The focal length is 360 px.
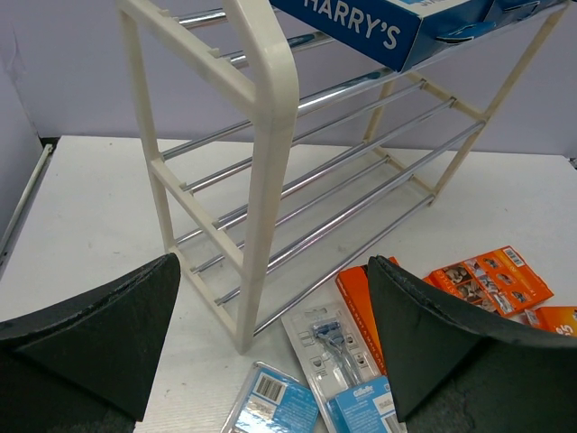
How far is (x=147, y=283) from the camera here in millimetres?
113

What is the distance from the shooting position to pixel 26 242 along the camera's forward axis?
50.2 centimetres

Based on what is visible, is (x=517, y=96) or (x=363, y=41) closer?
(x=363, y=41)

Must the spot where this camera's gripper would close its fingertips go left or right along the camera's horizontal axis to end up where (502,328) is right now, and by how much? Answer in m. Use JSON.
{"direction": "right", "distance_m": 0.051}

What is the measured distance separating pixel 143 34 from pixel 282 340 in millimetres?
491

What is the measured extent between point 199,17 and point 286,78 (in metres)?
0.134

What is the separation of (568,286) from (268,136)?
652 mm

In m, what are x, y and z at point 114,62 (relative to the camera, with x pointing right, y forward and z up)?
(-0.271, 0.555, 0.250)

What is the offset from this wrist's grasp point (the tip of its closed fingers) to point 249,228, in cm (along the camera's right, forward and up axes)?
(-2.2, 10.6, 1.1)

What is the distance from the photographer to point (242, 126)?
440mm

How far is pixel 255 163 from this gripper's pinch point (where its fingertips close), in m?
0.077

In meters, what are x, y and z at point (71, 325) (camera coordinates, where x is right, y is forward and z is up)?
(-0.046, 0.075, -0.022)

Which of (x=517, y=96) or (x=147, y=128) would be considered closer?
(x=147, y=128)

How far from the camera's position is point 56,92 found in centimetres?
58.2

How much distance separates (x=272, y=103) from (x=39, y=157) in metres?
0.657

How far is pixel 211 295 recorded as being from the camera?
464 mm

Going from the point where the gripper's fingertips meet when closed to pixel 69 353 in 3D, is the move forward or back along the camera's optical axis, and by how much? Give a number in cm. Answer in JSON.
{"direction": "back", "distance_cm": 7.7}

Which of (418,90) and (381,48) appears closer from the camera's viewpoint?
(381,48)

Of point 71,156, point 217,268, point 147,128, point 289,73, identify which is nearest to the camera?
point 289,73

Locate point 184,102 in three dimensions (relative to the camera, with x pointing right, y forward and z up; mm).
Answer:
(-181, 624, 209)

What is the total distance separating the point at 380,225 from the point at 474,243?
17.3 centimetres

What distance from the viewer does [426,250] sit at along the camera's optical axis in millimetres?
598

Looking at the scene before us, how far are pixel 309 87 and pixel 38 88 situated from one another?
0.453 meters

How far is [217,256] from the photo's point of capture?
0.524 metres

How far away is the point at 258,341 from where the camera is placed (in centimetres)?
46.0

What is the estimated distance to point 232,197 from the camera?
0.607m

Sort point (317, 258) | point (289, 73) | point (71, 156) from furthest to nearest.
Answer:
point (71, 156), point (317, 258), point (289, 73)
